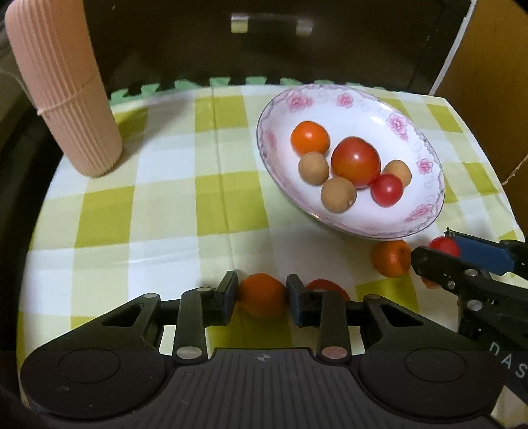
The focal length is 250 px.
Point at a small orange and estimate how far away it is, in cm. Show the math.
Location: (309, 136)
Edge pixels: (290, 139), (329, 136)
Size in pixels = sqrt((329 - 290)^2 + (139 - 136)^2) = 39 px
True size: about 3.3 cm
Depth = focal length * true size / size in pixels = 250 * 3.3 / 39 = 21.2 cm
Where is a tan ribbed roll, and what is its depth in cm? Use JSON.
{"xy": [90, 125], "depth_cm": 15.1}
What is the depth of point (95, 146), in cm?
16.8
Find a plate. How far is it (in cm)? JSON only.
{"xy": [347, 112], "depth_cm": 24.6}
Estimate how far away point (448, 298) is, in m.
0.17
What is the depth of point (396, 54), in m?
0.25
